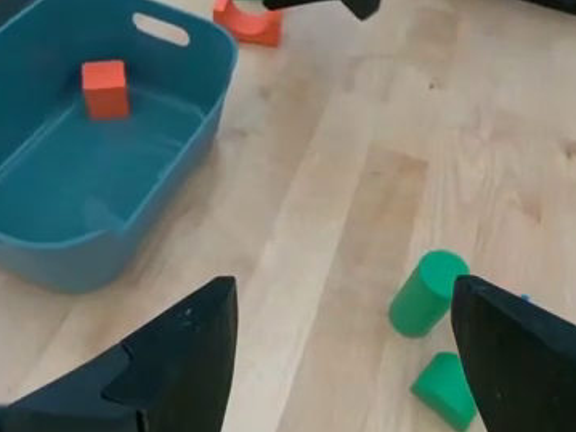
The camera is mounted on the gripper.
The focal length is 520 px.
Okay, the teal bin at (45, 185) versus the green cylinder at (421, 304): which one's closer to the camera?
the green cylinder
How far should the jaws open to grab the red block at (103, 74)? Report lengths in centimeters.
3 cm
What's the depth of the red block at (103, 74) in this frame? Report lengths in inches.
15 in
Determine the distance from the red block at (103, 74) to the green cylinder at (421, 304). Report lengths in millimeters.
277 mm
